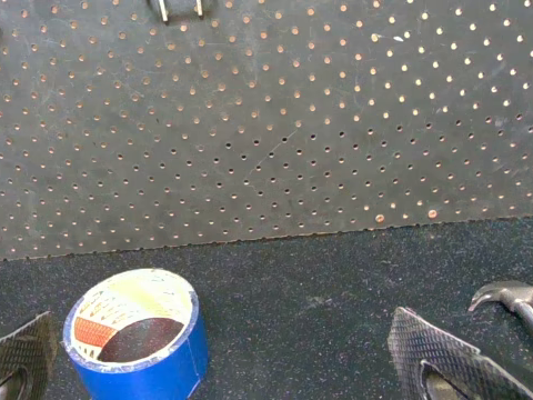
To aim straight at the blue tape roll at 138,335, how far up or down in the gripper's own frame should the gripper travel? 0.155m down
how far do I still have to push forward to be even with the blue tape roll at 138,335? 0.130m
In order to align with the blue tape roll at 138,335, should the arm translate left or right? left
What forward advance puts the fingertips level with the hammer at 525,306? 0.121m
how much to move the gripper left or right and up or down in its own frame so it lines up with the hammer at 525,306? 0.211m right, 0.110m down
